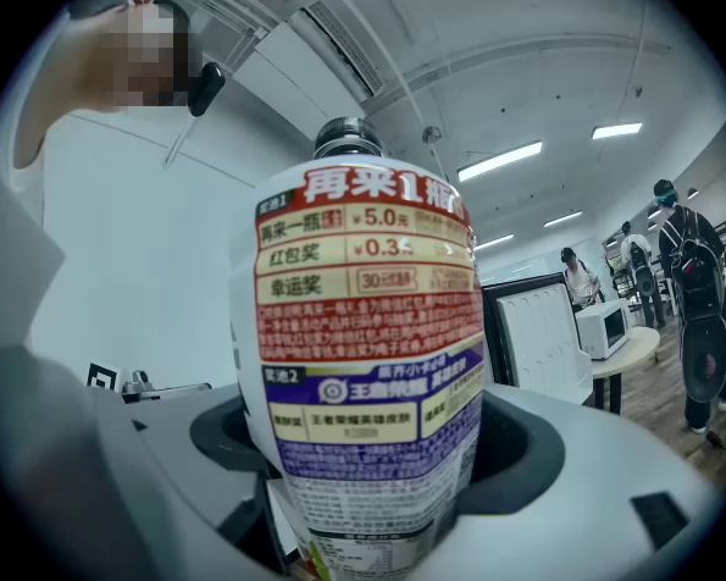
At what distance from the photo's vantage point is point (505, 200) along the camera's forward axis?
11.621 ft

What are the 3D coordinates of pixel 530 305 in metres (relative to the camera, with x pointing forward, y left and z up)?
(0.402, -0.457, -0.044)

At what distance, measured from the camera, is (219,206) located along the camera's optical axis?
0.726 m

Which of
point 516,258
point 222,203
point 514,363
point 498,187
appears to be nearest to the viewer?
point 514,363

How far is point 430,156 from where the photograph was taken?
8.008 feet

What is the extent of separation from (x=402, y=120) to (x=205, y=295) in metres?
2.775

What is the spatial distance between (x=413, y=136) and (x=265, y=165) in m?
2.158

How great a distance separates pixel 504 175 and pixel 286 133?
12.913ft

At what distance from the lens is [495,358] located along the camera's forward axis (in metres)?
0.368

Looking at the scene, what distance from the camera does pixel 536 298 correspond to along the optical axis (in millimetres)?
409

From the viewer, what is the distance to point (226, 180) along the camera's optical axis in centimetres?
78.0

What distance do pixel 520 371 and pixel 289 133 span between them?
227.2 cm

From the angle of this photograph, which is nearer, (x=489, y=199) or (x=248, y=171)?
(x=248, y=171)

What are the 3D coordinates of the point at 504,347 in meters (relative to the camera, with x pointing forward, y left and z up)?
(0.355, -0.326, -0.133)

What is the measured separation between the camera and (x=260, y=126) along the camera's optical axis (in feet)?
3.500

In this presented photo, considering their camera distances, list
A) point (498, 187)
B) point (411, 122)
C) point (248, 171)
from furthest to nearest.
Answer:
point (498, 187), point (411, 122), point (248, 171)

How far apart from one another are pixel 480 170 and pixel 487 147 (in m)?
1.093

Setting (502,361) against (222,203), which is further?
(222,203)

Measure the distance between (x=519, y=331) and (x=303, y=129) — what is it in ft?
6.147

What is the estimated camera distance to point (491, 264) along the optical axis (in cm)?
477.5

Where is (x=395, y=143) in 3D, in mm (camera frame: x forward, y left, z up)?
(2190, -468, 2100)

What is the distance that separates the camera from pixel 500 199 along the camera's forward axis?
3.501 meters

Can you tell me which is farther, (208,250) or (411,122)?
(411,122)
